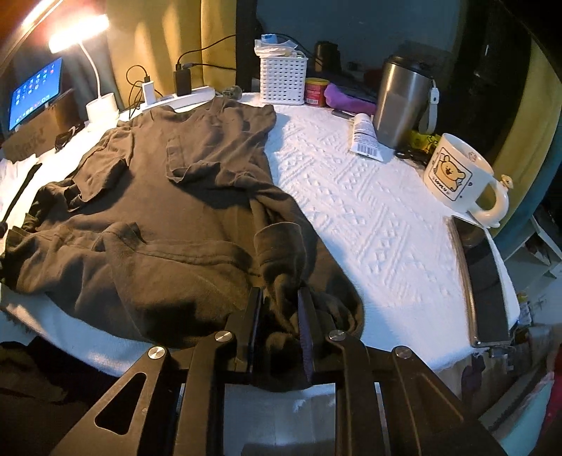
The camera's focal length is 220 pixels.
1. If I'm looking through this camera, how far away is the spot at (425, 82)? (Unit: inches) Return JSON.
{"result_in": 7.9}
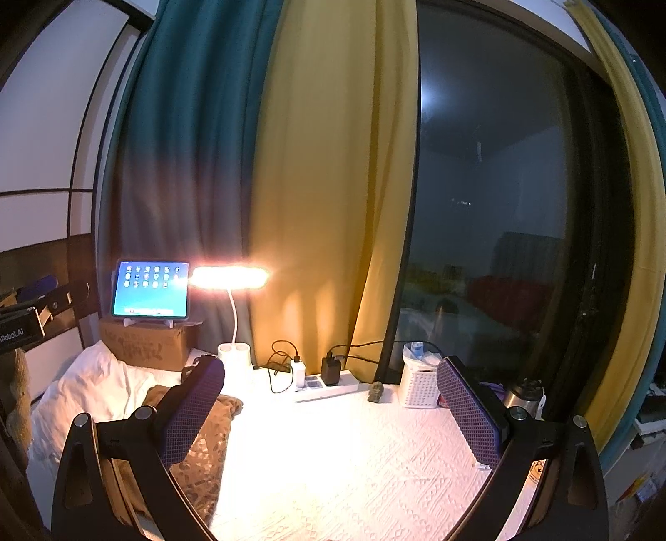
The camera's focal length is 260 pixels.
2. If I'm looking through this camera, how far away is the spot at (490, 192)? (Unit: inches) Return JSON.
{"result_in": 23.1}
